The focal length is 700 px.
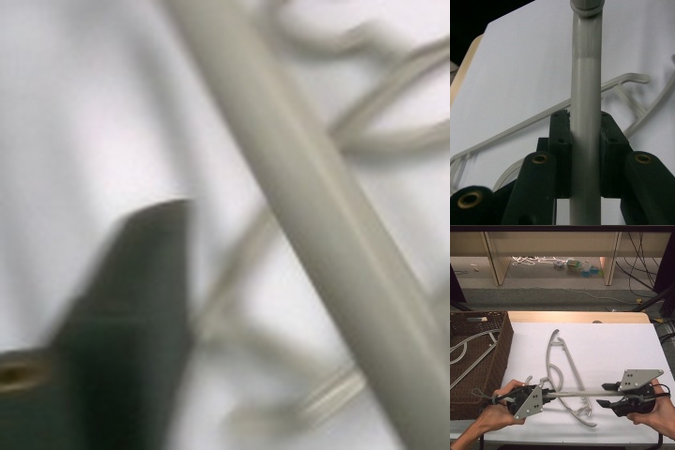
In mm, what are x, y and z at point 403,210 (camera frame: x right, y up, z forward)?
(75, 6, 291)

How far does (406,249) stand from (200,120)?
0.357 ft

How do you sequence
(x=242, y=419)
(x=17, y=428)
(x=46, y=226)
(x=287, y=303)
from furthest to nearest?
(x=46, y=226)
(x=287, y=303)
(x=242, y=419)
(x=17, y=428)

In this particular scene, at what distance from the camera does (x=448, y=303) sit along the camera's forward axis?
26.5 centimetres

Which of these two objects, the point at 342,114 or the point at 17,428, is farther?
the point at 342,114

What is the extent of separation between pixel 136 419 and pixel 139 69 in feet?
0.920

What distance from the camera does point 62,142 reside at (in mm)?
314

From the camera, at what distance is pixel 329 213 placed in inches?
4.72

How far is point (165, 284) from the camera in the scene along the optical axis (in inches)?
3.41

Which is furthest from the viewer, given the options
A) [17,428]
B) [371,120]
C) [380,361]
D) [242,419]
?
[371,120]

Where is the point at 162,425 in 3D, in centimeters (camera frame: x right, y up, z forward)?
(-0.7, -2.3, 8.1)

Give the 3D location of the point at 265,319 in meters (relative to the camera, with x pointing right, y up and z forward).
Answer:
(0.016, -0.036, 0.267)

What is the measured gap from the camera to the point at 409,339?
96 millimetres

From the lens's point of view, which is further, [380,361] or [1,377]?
[380,361]

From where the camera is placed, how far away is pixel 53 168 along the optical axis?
0.307 meters

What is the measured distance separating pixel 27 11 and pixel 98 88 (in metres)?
0.067

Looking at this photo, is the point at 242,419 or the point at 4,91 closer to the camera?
the point at 242,419

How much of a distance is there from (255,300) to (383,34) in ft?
0.512

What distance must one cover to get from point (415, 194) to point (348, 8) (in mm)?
119

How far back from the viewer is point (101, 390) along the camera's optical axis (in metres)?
0.073

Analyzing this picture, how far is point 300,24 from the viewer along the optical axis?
35.2 cm

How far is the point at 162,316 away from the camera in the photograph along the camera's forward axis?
0.083 m
